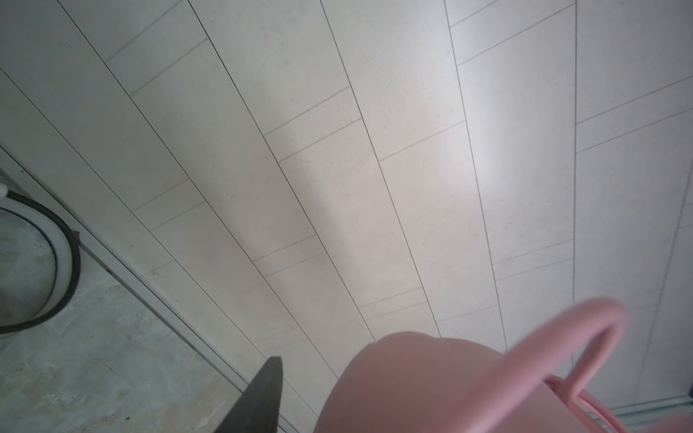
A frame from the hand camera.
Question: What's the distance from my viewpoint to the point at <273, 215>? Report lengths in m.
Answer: 0.391 meters

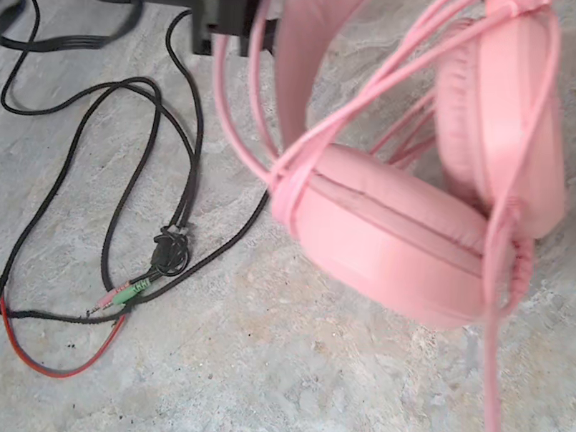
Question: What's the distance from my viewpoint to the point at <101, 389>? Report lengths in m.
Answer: 0.419 meters

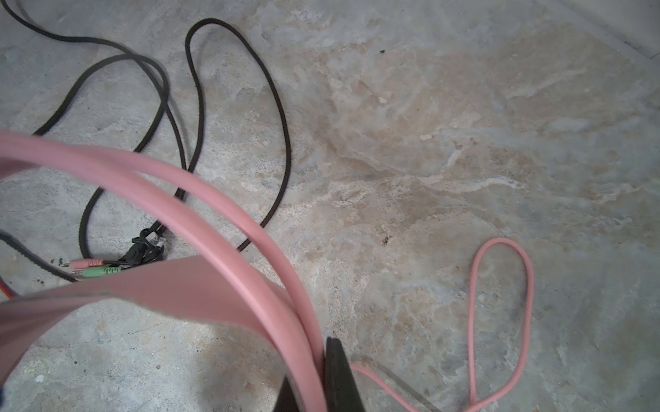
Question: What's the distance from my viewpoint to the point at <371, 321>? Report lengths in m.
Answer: 0.207 meters

